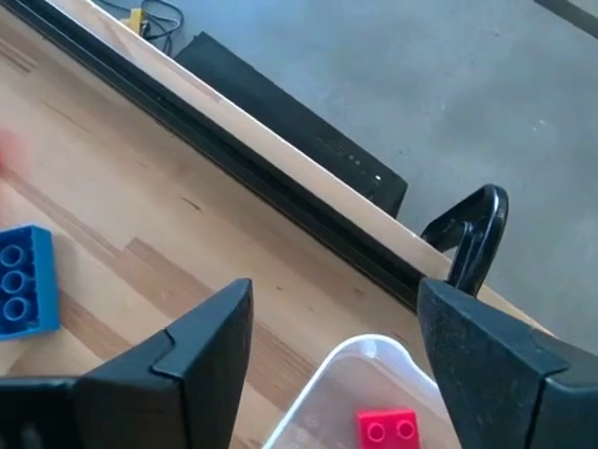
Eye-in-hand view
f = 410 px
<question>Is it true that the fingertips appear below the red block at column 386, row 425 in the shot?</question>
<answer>No.</answer>
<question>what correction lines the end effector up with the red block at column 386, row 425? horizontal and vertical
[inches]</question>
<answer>The in-plane displacement between the gripper axis and the red block at column 386, row 425 amounts to 1.4 inches to the right and 4.9 inches down.</answer>
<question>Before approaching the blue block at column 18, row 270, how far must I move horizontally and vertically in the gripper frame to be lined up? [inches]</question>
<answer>Aligning the claw with the blue block at column 18, row 270 in the gripper frame takes 7.1 inches to the left and 2.1 inches down.</answer>
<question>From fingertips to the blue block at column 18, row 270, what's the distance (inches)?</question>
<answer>The Euclidean distance from the gripper fingertips to the blue block at column 18, row 270 is 8.8 inches.</answer>
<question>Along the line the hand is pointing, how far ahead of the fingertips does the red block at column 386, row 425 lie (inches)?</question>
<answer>The fingertips would draw level with the red block at column 386, row 425 after a forward move of 2.9 inches.</answer>
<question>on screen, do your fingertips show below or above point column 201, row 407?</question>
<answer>In the image, the fingertips are above point column 201, row 407.</answer>
